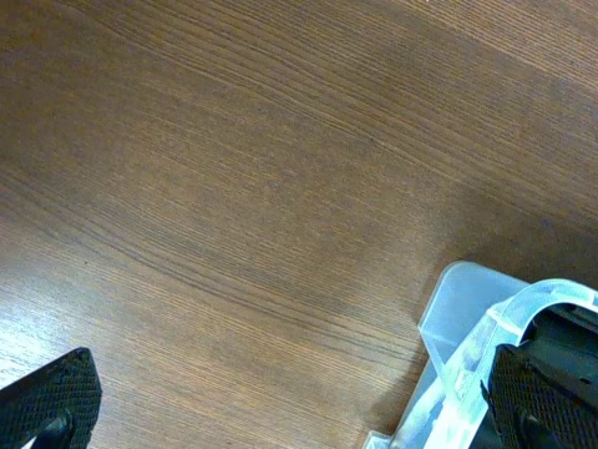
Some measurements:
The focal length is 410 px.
Of point 538,286 and point 234,51, the one nearer the lens is point 538,286.
The estimated depth of point 318,45 from the camera is thirty-one centimetres.
From the camera's viewpoint, the farther of point 516,400 and point 491,81 is point 491,81.
